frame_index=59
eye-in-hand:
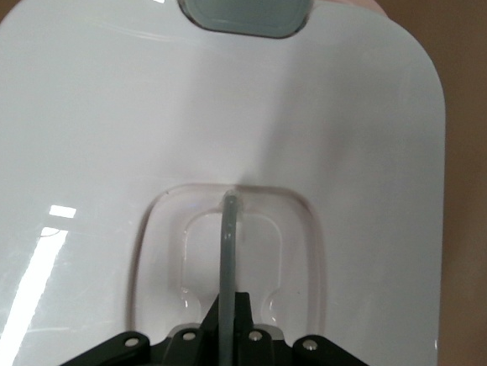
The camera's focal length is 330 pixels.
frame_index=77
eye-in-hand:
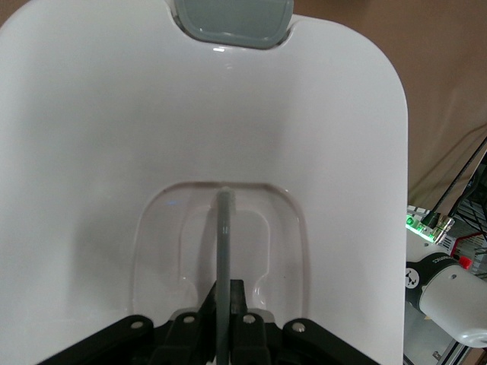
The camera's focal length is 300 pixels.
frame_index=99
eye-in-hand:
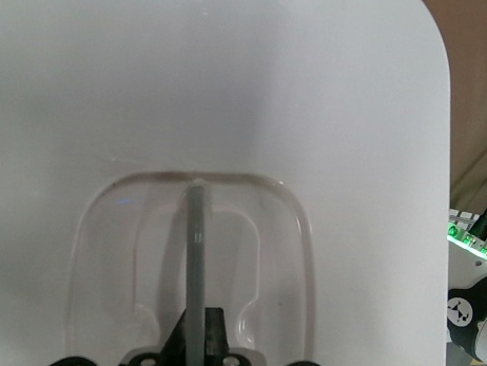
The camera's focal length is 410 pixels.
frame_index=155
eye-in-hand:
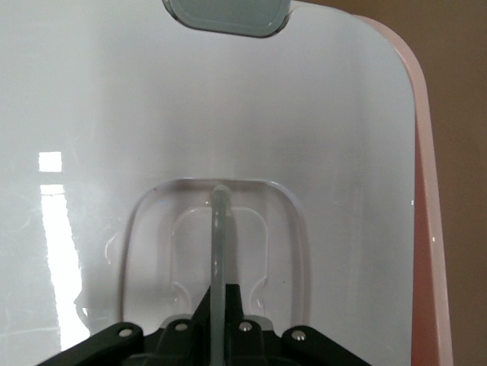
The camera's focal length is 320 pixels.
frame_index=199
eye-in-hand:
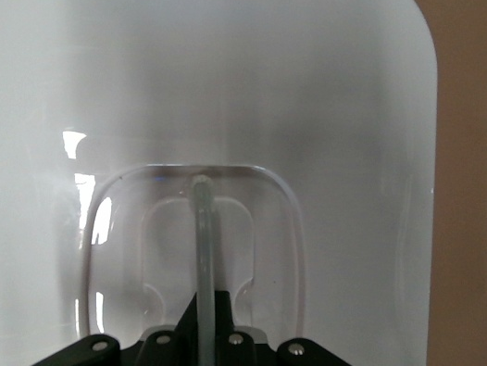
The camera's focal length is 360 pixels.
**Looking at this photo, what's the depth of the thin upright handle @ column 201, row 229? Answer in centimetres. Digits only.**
18.8

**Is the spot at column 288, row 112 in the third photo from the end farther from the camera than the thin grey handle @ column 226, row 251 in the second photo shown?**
yes

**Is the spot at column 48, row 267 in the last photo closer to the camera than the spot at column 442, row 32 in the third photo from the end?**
yes

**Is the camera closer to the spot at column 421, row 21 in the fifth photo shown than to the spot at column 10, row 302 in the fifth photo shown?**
no

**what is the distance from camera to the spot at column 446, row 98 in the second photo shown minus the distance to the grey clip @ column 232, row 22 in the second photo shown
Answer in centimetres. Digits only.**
40.0

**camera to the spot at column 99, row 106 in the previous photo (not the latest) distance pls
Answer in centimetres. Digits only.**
20.0

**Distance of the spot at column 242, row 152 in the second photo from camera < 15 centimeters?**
no

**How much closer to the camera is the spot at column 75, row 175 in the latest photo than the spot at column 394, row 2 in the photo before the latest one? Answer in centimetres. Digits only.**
21.7

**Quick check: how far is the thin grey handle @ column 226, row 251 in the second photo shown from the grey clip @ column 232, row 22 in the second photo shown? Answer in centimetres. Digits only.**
13.0

